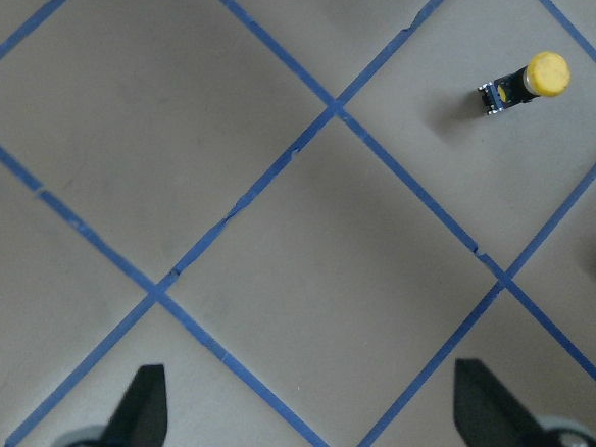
(1) Can you tell me the distance from the gripper's fingers to the yellow button? Report lengths in centimetres. A rough figure will do.
Solution: roughly 37 centimeters
